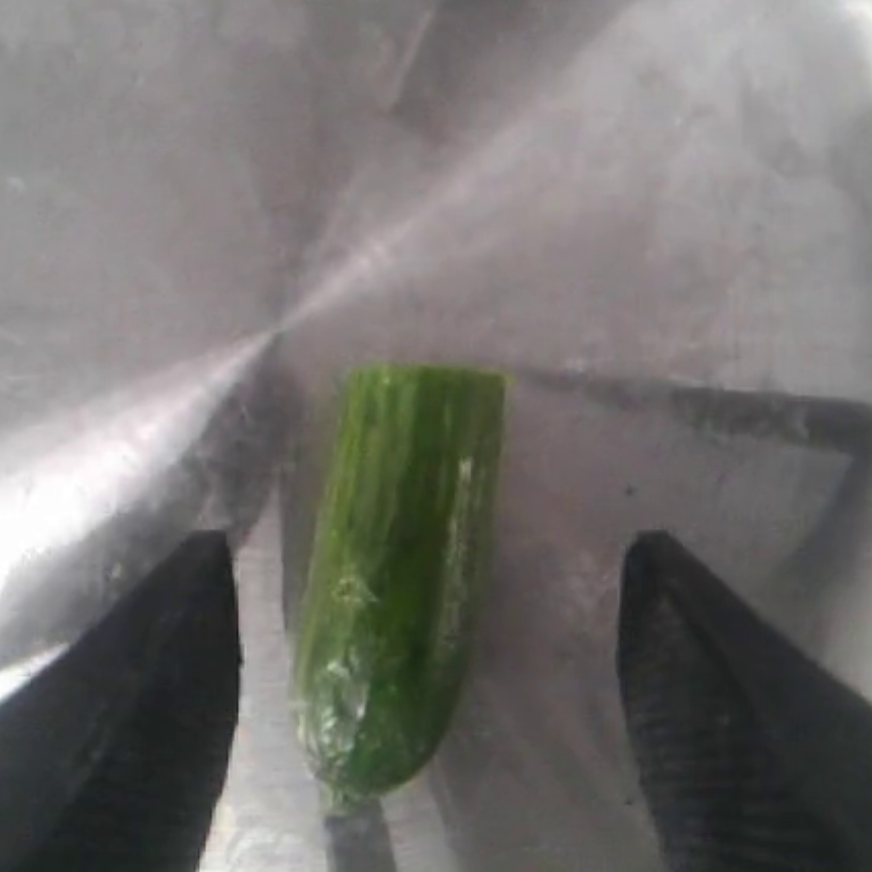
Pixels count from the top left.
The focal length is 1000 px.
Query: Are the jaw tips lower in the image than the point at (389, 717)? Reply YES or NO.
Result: NO.
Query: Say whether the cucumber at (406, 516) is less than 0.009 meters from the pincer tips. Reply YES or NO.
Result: NO.
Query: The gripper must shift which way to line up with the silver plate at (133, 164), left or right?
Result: left
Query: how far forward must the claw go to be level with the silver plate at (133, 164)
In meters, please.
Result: 0.056
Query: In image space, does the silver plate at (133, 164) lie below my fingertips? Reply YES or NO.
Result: NO.
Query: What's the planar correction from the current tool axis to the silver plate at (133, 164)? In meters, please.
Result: left 0.046 / up 0.042
